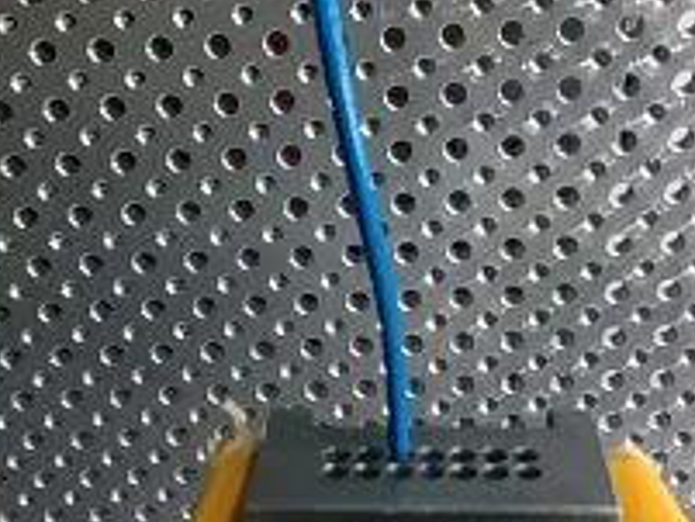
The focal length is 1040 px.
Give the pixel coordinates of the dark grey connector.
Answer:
[433, 485]

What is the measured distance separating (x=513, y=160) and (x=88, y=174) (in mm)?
155

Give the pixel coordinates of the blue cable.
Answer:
[354, 146]

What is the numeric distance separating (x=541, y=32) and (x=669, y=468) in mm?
194

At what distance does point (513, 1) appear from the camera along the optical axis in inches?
13.83

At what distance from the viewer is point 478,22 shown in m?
0.355

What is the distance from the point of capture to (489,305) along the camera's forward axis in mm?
401

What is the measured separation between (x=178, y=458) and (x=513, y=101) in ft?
0.672

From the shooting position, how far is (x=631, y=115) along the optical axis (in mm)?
365

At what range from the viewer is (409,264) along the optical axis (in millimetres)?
396

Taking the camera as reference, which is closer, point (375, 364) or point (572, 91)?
point (572, 91)

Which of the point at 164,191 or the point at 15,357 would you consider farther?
the point at 15,357

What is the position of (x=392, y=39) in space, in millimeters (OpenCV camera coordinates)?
(16, -76, 364)

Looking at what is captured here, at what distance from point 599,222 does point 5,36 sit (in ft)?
0.719

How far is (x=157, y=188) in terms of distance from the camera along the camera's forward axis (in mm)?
393

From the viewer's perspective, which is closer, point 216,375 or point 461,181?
point 461,181

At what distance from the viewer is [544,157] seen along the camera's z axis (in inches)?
14.73

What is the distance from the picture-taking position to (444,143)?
1.228ft

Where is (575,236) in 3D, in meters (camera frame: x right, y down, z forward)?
(0.086, -0.009, 0.387)
